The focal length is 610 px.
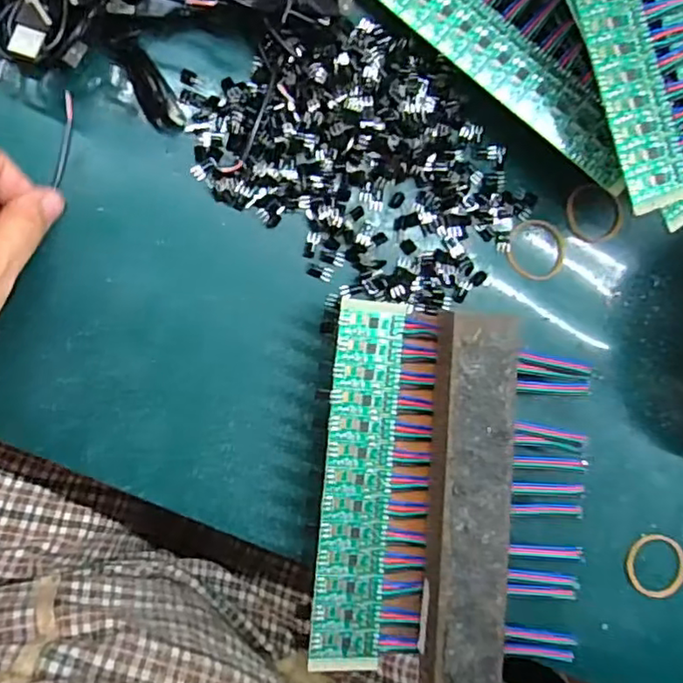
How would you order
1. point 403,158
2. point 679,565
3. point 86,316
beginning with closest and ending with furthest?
1. point 86,316
2. point 403,158
3. point 679,565

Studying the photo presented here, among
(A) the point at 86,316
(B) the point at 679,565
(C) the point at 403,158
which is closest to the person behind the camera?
(A) the point at 86,316

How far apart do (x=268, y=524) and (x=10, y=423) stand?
0.421 feet

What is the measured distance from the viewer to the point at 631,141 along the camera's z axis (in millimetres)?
280

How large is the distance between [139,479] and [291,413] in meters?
0.077

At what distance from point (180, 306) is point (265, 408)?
0.064 metres

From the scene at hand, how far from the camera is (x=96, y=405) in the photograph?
27.7 cm

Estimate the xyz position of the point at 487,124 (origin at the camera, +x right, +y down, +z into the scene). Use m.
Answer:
(0.075, -0.114, 0.319)

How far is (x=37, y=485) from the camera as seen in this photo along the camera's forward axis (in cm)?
36.1

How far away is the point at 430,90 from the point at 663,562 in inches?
10.76

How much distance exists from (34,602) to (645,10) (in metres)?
0.411

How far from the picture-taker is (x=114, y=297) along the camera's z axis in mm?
277

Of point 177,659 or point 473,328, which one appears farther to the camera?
point 177,659

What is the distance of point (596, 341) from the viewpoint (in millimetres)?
342

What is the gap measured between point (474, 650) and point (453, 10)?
0.296m

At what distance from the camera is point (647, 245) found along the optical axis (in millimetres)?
344

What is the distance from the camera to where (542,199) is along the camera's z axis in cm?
32.9

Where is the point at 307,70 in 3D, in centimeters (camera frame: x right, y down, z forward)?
(-1.7, -13.3, 28.7)

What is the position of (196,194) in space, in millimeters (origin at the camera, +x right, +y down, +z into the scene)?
(-71, -72, 286)

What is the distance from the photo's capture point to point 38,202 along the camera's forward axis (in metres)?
0.251

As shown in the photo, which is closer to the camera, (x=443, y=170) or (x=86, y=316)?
(x=86, y=316)

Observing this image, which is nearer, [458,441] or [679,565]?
[458,441]

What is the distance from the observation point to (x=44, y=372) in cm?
27.1
